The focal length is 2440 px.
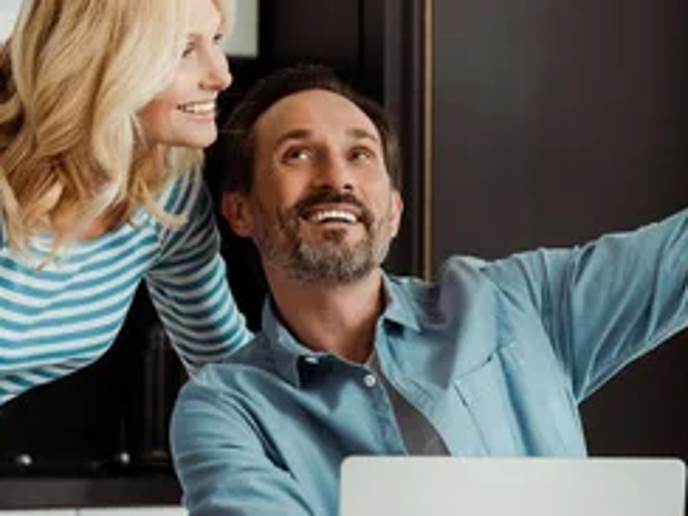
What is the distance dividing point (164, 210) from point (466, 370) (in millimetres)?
324

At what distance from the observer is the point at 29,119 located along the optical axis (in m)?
2.19

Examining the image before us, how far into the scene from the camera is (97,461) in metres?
4.03

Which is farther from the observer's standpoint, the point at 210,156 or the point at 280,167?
the point at 210,156

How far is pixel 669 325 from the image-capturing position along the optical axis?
2.42 metres

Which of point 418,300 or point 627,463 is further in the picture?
point 418,300

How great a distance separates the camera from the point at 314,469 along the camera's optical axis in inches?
86.9

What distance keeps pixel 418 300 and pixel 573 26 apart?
138 centimetres

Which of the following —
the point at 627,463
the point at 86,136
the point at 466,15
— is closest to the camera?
the point at 627,463

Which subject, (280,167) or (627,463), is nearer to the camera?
(627,463)

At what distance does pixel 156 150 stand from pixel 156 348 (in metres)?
1.63

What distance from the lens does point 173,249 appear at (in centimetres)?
238

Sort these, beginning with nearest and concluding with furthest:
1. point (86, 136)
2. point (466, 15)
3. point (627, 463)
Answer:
point (627, 463) < point (86, 136) < point (466, 15)

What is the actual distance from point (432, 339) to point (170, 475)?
4.53ft

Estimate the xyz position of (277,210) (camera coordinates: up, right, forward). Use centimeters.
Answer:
(5, -6, 237)

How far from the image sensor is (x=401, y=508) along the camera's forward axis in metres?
1.59

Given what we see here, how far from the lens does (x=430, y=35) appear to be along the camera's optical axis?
3.55 m

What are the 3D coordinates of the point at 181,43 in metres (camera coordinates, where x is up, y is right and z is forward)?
(0.20, -0.15, 2.26)

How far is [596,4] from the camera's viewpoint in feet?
12.1

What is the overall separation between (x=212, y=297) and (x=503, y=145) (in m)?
1.26

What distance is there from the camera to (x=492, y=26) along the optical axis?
360cm

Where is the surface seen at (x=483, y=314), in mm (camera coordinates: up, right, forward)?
(-54, 133, 2325)

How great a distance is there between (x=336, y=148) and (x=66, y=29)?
0.32 m
